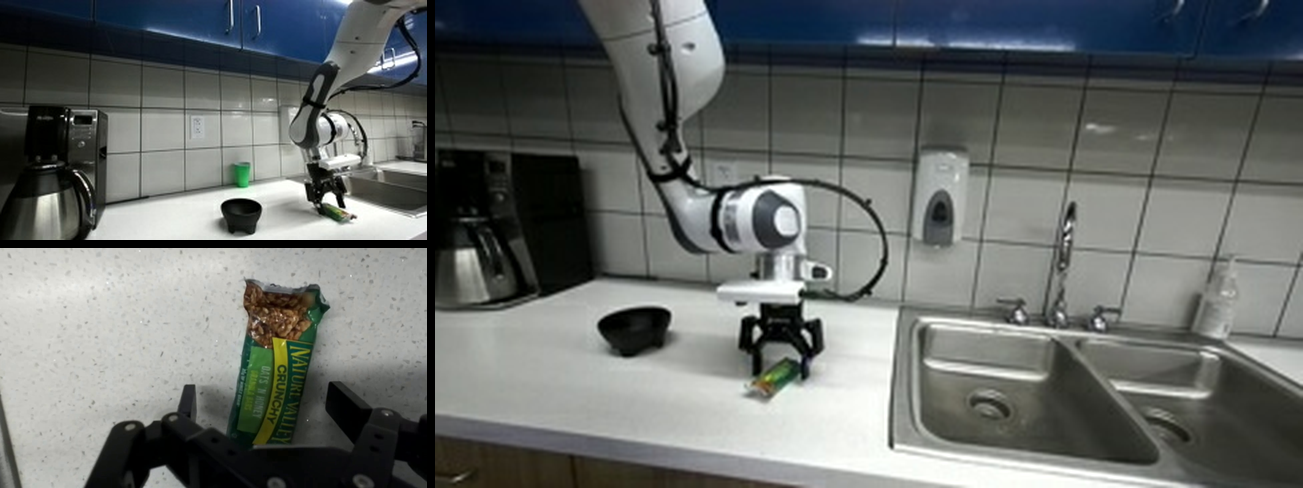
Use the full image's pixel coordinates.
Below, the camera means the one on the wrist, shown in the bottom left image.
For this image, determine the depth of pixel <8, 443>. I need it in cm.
19.2 cm.
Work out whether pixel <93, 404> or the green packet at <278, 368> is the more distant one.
Pixel <93, 404>.
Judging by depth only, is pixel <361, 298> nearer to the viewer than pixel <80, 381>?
Yes.
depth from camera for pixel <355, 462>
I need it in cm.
7.5 cm.
